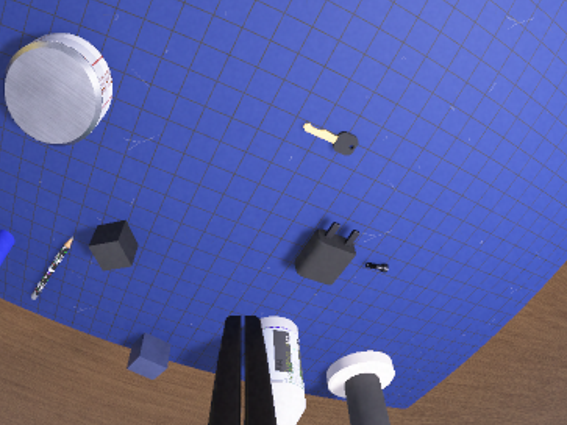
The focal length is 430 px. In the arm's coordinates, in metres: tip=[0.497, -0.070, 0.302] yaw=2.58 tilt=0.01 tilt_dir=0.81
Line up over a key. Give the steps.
Key: at (338, 141)
Where the gripper would land: (245, 82)
Gap right in the picture ≈ 0.078 m
Gap up in the picture ≈ -0.048 m
Picture right, in the arm's axes = (cos(yaw), sin(yaw)) = (cos(2.58), sin(2.58)) = (-0.846, 0.533)
Picture up, in the arm's axes = (-sin(yaw), cos(yaw)) = (-0.533, -0.846)
Move = gap right * picture right + gap up * picture up = 0.078 * (-0.846, 0.533) + (-0.048) * (-0.533, -0.846) = (-0.040, 0.082) m
New position = tip + move = (0.497, -0.070) + (-0.040, 0.082) = (0.457, 0.012) m
Length of the move = sqrt((-0.040)^2 + 0.082^2) = 0.091 m
Lined up before the move (within 0.02 m)? 0.091 >= 0.02, so no
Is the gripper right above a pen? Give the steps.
Pen: at (52, 267)
Where the gripper would land: (245, 82)
Gap right in the picture ≈ -0.202 m
Gap up in the picture ≈ -0.197 m
Picture right, in the arm's axes = (cos(yaw), sin(yaw)) = (cos(2.58), sin(2.58)) = (-0.846, 0.533)
Picture up, in the arm's axes = (-sin(yaw), cos(yaw)) = (-0.533, -0.846)
Move = gap right * picture right + gap up * picture up = -0.202 * (-0.846, 0.533) + (-0.197) * (-0.533, -0.846) = (0.276, 0.059) m
New position = tip + move = (0.497, -0.070) + (0.276, 0.059) = (0.773, -0.011) m
Length of the move = sqrt(0.276^2 + 0.059^2) = 0.282 m
Lined up (within 0.02 m)? 0.282 >= 0.02, so no
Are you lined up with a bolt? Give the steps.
Bolt: at (378, 266)
Where the gripper would land: (245, 82)
Gap right in the picture ≈ 0.138 m
Gap up in the picture ≈ -0.185 m
Picture right, in the arm's axes = (cos(yaw), sin(yaw)) = (cos(2.58), sin(2.58)) = (-0.846, 0.533)
Picture up, in the arm's axes = (-sin(yaw), cos(yaw)) = (-0.533, -0.846)
Move = gap right * picture right + gap up * picture up = 0.138 * (-0.846, 0.533) + (-0.185) * (-0.533, -0.846) = (-0.018, 0.230) m
New position = tip + move = (0.497, -0.070) + (-0.018, 0.230) = (0.479, 0.160) m
Length of the move = sqrt((-0.018)^2 + 0.230^2) = 0.231 m
Lined up (within 0.02 m)? 0.231 >= 0.02, so no
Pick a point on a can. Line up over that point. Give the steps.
Can: at (58, 88)
Where the gripper would land: (245, 82)
Gap right in the picture ≈ -0.135 m
Gap up in the picture ≈ 0.010 m
Picture right, in the arm's axes = (cos(yaw), sin(yaw)) = (cos(2.58), sin(2.58)) = (-0.846, 0.533)
Picture up, in the arm's axes = (-sin(yaw), cos(yaw)) = (-0.533, -0.846)
Move = gap right * picture right + gap up * picture up = -0.135 * (-0.846, 0.533) + 0.010 * (-0.533, -0.846) = (0.109, -0.080) m
New position = tip + move = (0.497, -0.070) + (0.109, -0.080) = (0.606, -0.150) m
Length of the move = sqrt(0.109^2 + (-0.080)^2) = 0.135 m
Lined up before the move (within 0.02 m)? 0.135 >= 0.02, so no
